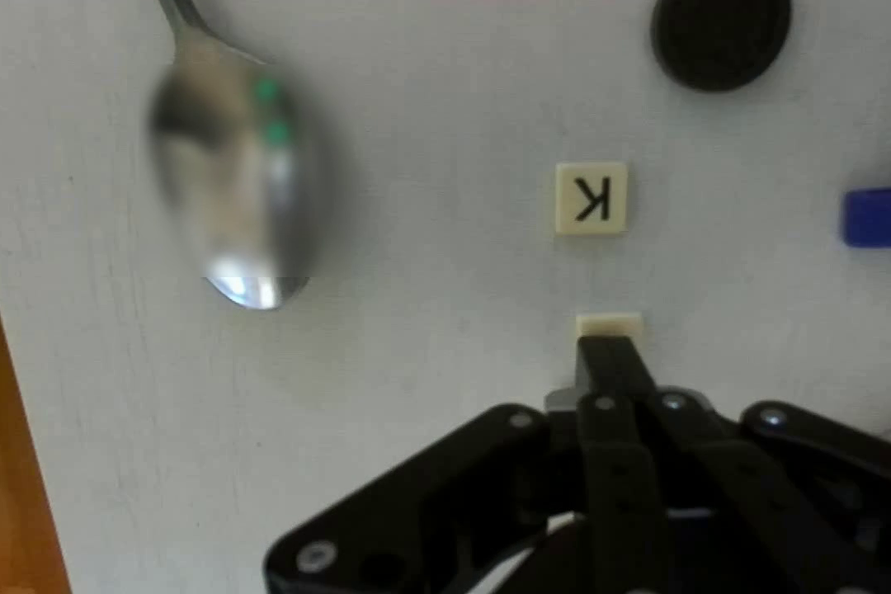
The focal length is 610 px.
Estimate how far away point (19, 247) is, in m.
0.165
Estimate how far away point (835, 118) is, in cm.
15.5
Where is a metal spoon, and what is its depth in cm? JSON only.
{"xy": [233, 172], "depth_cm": 13.7}
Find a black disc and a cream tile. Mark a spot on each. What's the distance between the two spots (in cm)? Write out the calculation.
Black disc: at (720, 38), depth ≈ 14.3 cm
Cream tile: at (610, 322), depth ≈ 17.4 cm
Offset in the image plane ≈ 7.1 cm
Depth offset = 17.4 - 14.3 = 3.1 cm
Straight-line distance = sqrt(offset in the image plane^2 + depth offset^2) = sqrt(7.1^2 + 3.1^2) = 7.7 cm
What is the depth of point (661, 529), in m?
0.083
